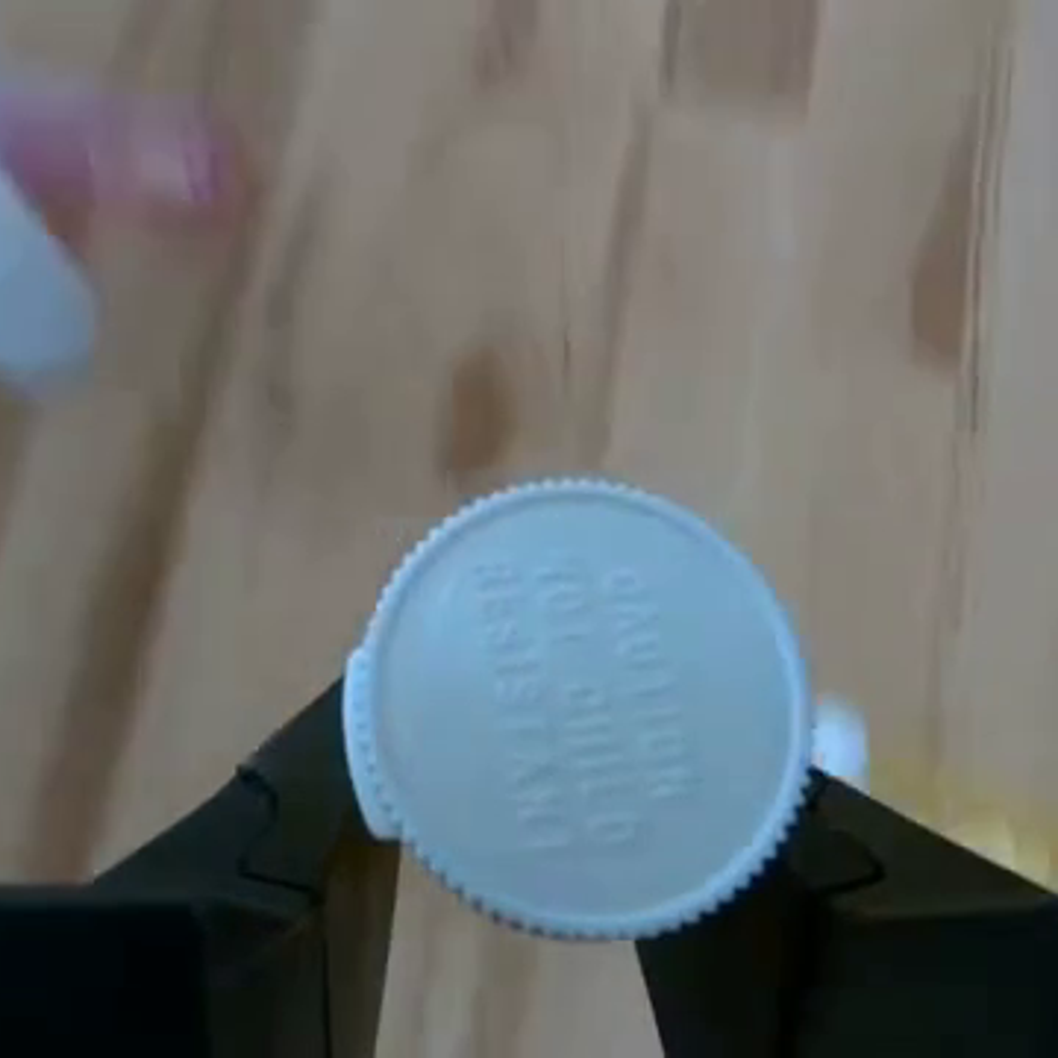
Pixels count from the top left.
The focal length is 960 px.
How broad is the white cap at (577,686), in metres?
approx. 0.028m
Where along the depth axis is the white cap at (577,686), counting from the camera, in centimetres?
approx. 5.8cm
